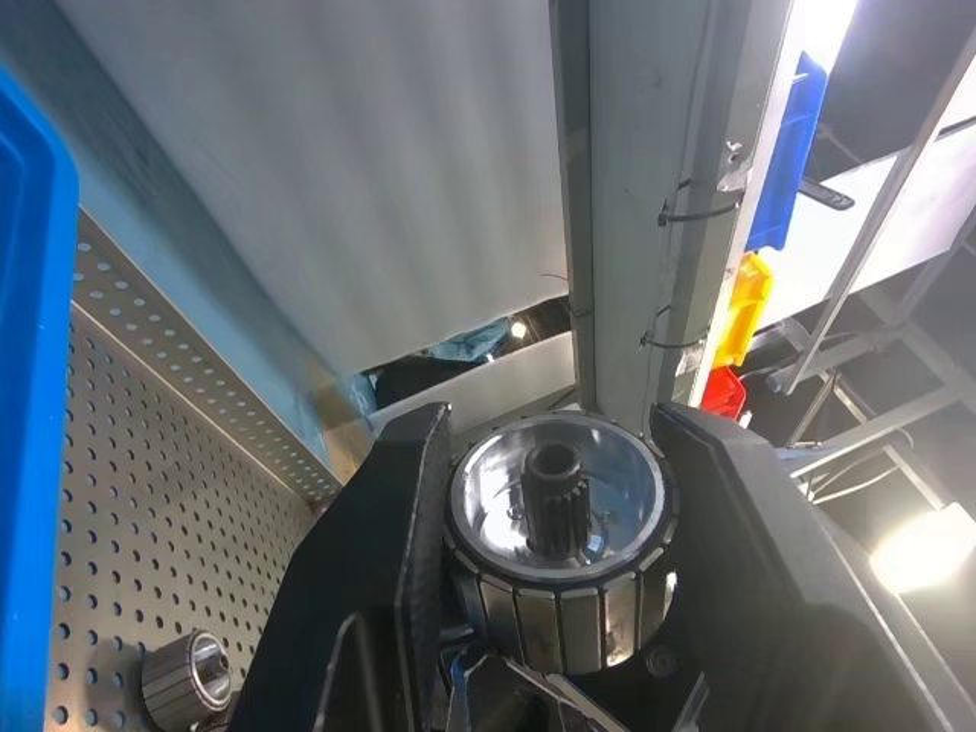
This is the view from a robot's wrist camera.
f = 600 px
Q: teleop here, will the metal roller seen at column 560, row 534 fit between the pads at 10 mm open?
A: no
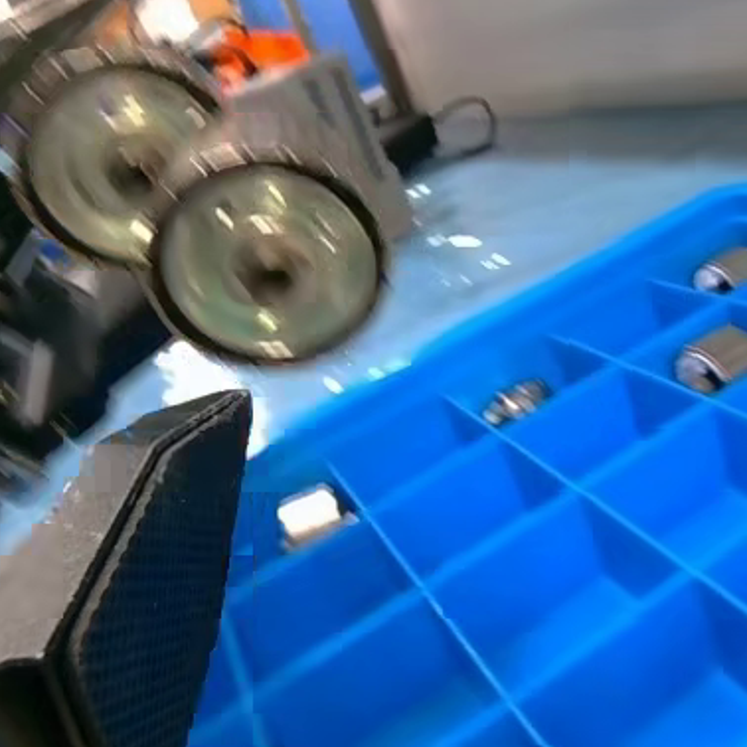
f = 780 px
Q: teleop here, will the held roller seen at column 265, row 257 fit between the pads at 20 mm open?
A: no
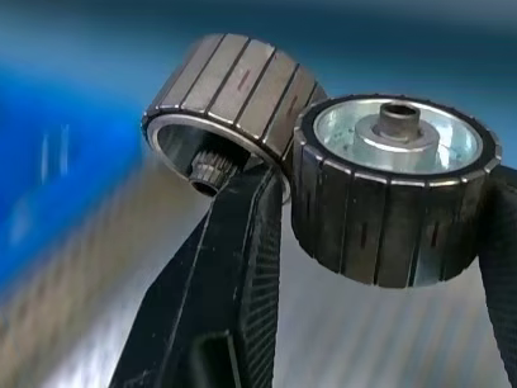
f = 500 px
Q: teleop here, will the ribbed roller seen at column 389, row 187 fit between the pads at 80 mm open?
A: yes
